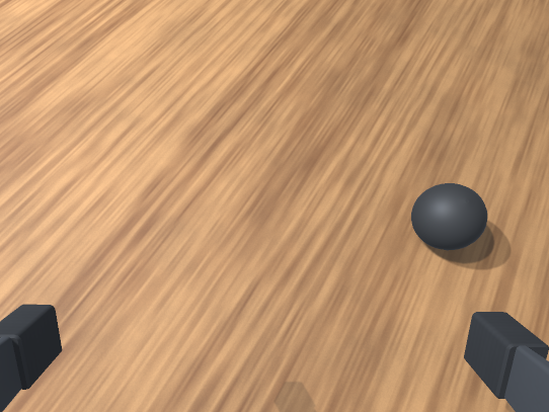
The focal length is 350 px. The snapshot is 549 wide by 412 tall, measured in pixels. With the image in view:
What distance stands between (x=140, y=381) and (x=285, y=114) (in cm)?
21.3

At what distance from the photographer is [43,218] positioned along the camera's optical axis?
22.6 centimetres

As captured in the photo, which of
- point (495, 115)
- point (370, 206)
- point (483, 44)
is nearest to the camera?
point (370, 206)

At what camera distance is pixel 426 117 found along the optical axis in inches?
11.60

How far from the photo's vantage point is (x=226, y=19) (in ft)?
1.082

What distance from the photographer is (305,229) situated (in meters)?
0.239

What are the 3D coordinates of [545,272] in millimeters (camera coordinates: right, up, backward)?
(181, -45, -240)

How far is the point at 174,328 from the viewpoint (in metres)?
0.202

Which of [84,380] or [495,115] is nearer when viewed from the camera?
[84,380]

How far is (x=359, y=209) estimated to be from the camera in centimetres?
25.0

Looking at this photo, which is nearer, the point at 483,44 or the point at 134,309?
the point at 134,309

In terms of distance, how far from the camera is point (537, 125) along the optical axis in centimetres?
30.1

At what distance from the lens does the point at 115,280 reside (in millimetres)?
211

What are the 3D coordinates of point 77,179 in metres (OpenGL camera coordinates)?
(-0.139, 0.019, -0.241)

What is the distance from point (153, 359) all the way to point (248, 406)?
60mm

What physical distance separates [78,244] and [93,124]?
9.9cm

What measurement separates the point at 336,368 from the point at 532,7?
411 mm
